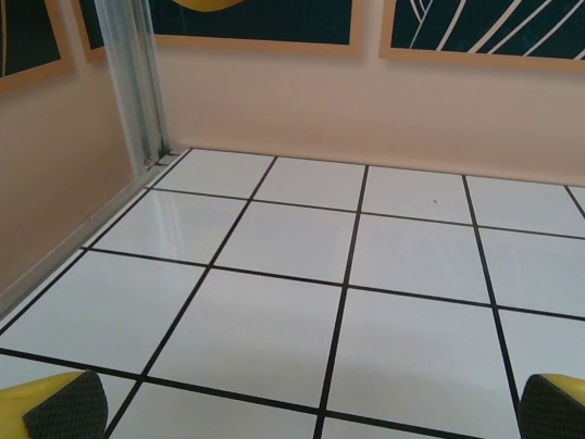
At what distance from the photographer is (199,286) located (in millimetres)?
299

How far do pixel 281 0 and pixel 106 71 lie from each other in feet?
0.64

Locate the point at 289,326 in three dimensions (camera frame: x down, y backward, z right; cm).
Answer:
(6.6, -26.5, -0.2)

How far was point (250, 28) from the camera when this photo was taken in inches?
17.98

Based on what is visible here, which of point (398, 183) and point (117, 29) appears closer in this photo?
point (398, 183)

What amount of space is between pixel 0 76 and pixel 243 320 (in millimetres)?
269

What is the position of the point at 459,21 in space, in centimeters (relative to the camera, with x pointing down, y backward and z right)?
(-18.9, -40.9, 15.9)

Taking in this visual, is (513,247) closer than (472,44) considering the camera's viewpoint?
Yes

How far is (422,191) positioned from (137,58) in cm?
33.5

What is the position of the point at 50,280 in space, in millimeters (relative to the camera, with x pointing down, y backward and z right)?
(43, -303, -169)

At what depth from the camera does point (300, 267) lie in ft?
1.03

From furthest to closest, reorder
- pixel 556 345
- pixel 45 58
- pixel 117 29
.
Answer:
pixel 117 29
pixel 45 58
pixel 556 345

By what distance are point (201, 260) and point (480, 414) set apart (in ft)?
0.68

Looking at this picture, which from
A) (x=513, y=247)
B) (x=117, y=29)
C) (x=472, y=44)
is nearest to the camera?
(x=513, y=247)

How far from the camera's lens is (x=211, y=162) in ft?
1.53

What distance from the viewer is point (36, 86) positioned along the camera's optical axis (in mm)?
373

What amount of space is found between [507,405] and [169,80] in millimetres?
463

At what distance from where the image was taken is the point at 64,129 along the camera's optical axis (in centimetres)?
40.4

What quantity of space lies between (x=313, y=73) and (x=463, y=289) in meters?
0.28

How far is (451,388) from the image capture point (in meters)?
0.23

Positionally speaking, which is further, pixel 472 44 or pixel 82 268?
pixel 472 44

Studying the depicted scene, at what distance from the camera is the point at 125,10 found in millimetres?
451

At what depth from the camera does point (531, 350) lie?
246 millimetres
